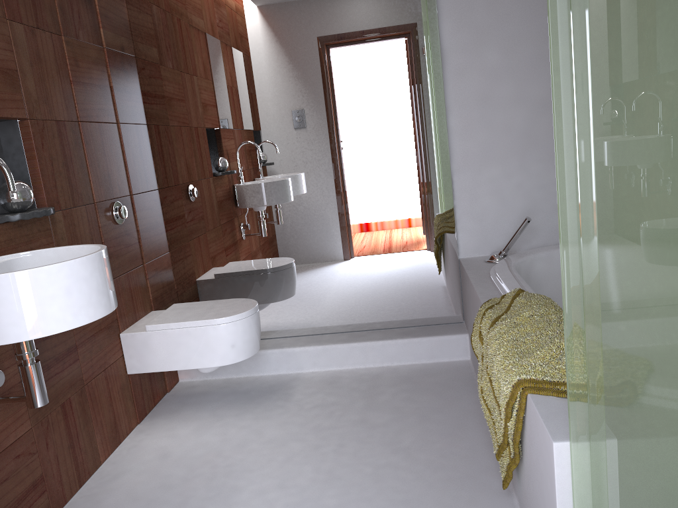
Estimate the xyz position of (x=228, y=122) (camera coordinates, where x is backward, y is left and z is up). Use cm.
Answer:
(-282, 53, 63)

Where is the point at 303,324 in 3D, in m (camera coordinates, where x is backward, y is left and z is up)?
(-2.99, 0.18, -0.36)

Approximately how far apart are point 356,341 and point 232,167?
1.04m

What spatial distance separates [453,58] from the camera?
2.69m

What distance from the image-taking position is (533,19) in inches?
103

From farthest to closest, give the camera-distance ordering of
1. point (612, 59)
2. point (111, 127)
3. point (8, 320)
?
point (111, 127)
point (8, 320)
point (612, 59)

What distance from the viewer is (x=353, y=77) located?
273 cm

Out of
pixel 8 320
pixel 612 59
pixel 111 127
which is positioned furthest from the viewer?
pixel 111 127

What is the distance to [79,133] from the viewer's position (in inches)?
89.1

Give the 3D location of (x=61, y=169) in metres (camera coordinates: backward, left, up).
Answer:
(-2.12, 1.00, 0.31)

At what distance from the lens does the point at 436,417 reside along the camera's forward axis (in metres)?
2.25

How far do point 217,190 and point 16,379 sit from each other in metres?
1.37

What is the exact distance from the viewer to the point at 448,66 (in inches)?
106

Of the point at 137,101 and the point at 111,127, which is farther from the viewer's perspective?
the point at 137,101

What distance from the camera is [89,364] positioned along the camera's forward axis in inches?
85.7

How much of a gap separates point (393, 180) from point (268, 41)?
2.86ft

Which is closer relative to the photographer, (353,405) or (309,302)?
(353,405)

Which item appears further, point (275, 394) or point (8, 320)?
point (275, 394)

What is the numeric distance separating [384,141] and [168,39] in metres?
1.13

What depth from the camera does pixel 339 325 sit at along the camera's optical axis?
9.74 feet

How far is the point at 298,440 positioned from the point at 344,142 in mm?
1377

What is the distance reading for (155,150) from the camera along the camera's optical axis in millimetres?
2885

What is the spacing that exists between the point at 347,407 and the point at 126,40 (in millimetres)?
1945
